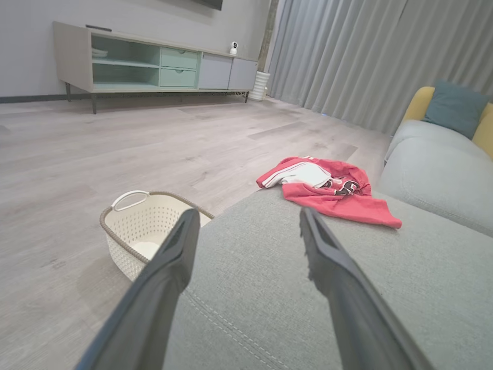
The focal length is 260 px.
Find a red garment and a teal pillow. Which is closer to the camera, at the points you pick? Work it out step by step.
Red garment: at (341, 199), depth ~ 46.7 cm
Teal pillow: at (457, 106), depth ~ 227.5 cm
Comparison: 46.7 < 227.5
Closer: red garment
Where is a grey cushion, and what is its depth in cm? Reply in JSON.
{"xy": [438, 179], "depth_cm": 77.4}
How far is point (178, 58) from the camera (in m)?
2.06
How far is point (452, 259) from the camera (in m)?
0.36
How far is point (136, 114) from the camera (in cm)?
187.6
